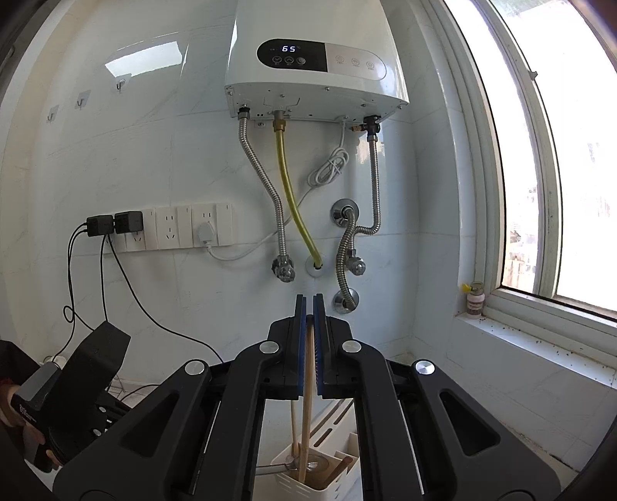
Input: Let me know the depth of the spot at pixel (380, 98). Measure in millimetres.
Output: 362 millimetres
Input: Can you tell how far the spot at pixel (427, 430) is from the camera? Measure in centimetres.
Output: 4.5 centimetres
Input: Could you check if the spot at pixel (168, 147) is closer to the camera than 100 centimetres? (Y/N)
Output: Y
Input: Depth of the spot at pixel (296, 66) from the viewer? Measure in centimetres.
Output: 30.9 centimetres
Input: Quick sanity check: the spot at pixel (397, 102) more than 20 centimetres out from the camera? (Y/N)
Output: Y
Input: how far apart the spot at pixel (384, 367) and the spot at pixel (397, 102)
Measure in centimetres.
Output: 45.8 centimetres
